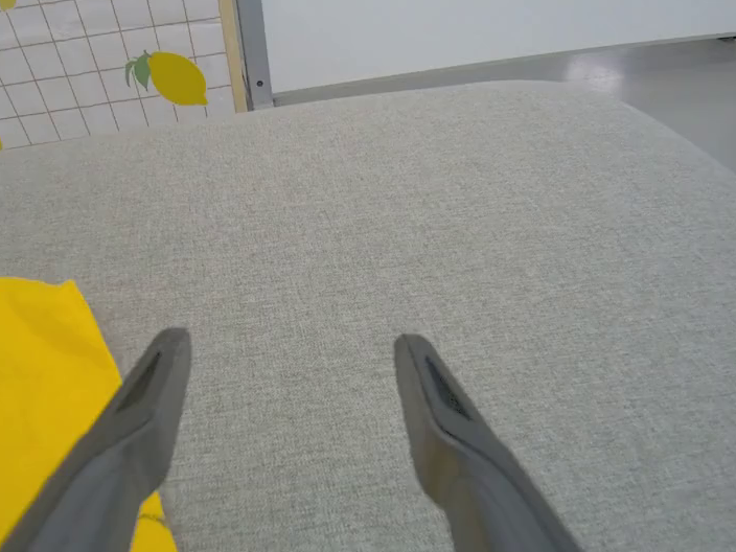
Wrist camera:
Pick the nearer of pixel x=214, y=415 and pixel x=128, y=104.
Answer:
Pixel x=214, y=415.
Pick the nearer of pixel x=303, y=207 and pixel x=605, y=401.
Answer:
Pixel x=605, y=401.
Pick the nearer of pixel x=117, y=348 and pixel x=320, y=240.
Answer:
Pixel x=117, y=348.
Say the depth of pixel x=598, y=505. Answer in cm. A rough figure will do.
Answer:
About 17 centimeters.
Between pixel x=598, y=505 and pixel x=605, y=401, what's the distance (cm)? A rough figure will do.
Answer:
About 4 centimeters.
